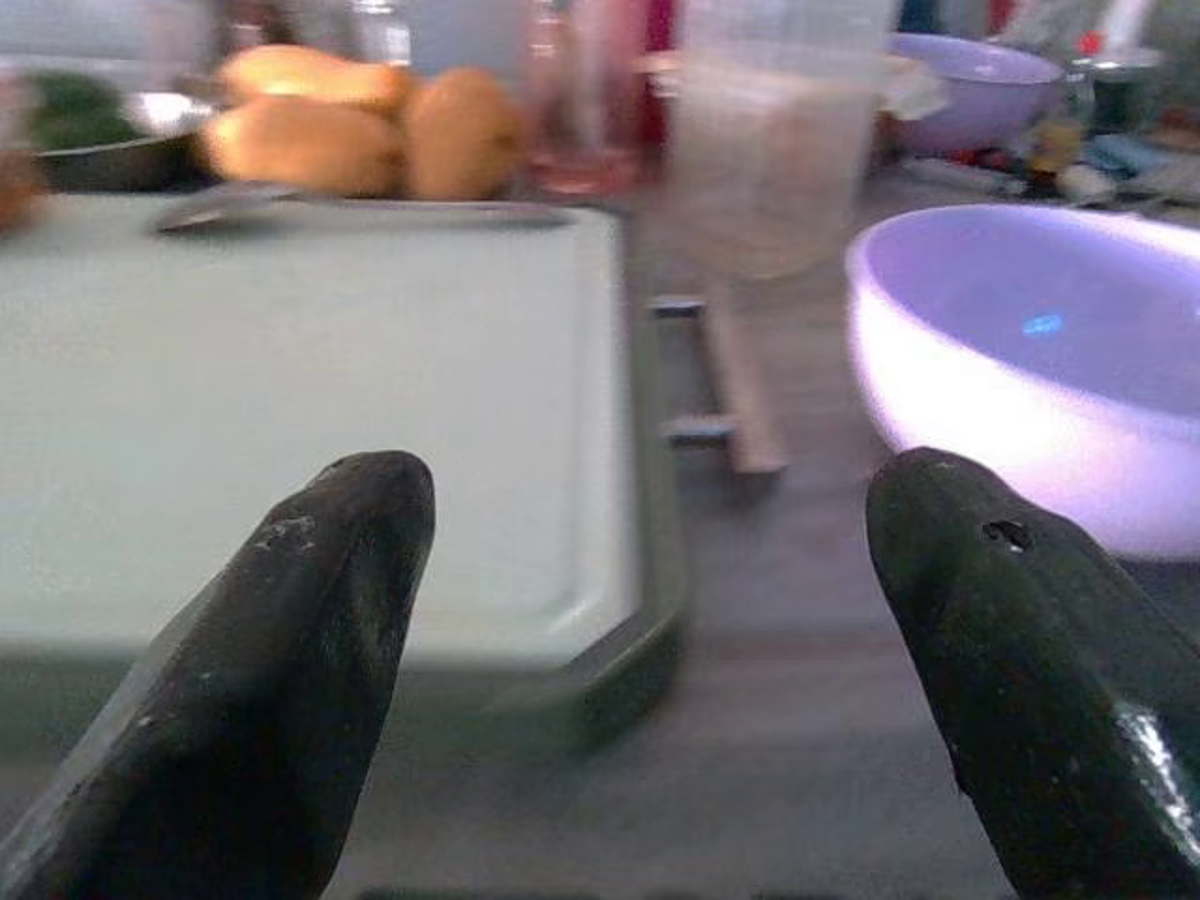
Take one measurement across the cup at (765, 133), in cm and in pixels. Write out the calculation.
Physical span ~ 8.9 cm
Endpoints: (672, 124), (868, 143)
Span in the image = sqrt((868 - 672)**2 + (143 - 124)**2) = 197 px
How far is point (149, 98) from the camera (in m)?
0.453
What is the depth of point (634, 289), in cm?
28.5
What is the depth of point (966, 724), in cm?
7.6
